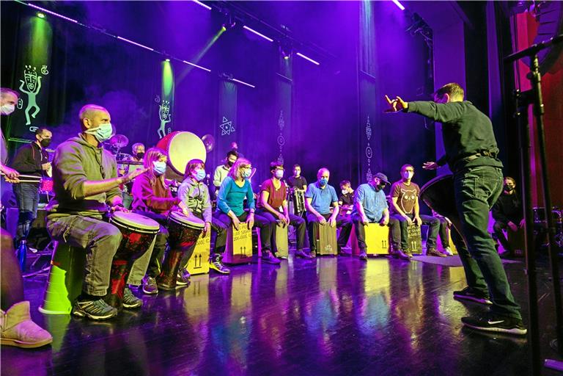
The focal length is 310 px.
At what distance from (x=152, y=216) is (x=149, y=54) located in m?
7.28

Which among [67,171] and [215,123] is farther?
[215,123]

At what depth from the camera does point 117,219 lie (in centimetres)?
204

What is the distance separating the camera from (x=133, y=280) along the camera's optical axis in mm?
2510

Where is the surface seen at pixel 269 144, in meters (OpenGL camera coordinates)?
(-0.42, 1.51, -10.64)

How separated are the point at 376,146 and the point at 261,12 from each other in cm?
510

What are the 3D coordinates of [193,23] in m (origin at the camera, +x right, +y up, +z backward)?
(-2.58, 4.81, -8.96)

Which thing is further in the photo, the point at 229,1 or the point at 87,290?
the point at 229,1

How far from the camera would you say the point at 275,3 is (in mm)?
8234

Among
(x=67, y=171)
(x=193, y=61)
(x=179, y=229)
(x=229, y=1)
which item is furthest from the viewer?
(x=193, y=61)

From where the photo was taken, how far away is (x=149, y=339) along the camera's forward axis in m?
1.59

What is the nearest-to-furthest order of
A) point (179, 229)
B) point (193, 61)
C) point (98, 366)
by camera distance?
point (98, 366) → point (179, 229) → point (193, 61)

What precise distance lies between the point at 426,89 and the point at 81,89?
9.09 m

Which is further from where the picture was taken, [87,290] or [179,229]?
[179,229]

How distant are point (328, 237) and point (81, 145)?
3951 millimetres

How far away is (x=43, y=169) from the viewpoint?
447 cm

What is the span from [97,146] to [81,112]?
0.25 m

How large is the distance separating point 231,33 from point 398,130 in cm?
630

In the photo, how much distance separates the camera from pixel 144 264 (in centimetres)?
255

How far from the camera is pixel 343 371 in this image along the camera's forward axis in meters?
1.25

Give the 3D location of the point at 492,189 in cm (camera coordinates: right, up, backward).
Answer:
(132, -1, -191)

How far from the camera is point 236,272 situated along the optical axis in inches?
141

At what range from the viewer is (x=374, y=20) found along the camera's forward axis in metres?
9.28
